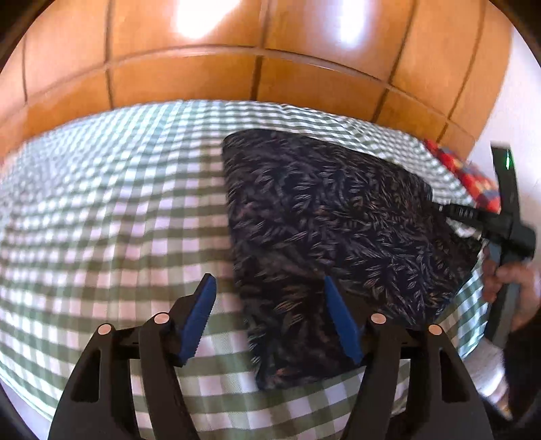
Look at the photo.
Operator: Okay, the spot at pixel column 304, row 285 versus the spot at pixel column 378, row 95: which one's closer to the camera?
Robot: the spot at pixel column 304, row 285
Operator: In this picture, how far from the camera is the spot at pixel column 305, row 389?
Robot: 10.4 cm
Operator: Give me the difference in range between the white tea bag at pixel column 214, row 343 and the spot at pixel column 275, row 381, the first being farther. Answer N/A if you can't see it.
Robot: N/A
